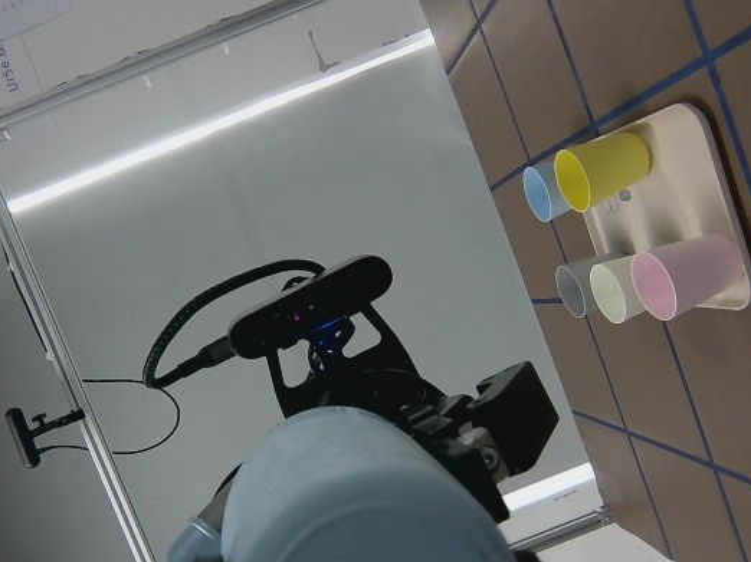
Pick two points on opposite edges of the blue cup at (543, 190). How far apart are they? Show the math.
Physical span ~ 7.0 cm
Opposite edges: (534, 167), (553, 217)
Apparent span = sqrt((553 - 534)**2 + (217 - 167)**2) = 53 px
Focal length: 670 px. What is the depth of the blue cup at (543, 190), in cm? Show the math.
Distance from the camera = focal length * physical span / apparent span = 670 * 7.0 / 53 = 88.5 cm
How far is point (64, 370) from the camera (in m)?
1.357
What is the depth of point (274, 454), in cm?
16.9
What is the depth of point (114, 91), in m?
1.420
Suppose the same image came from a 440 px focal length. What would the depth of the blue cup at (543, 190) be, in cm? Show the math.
Distance from the camera = focal length * physical span / apparent span = 440 * 7.0 / 53 = 58.1 cm
